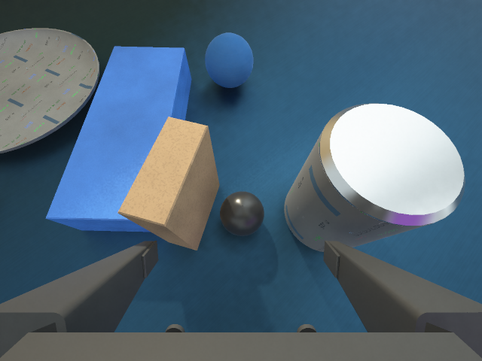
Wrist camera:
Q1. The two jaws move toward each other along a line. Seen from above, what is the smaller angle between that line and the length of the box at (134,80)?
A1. 89°

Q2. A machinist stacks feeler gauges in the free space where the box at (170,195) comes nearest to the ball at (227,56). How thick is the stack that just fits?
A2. 0.115 m

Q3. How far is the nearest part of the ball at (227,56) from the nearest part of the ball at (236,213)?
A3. 0.135 m

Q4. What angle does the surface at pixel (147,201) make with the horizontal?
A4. 0°

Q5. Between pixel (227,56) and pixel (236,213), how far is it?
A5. 0.169 m

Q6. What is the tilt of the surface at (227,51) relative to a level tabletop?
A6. 33°

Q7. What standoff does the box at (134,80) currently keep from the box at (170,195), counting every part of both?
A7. 0.005 m

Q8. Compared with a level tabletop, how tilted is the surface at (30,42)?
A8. 24°

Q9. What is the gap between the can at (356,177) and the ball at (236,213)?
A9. 0.021 m

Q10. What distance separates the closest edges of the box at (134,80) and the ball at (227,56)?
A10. 0.022 m

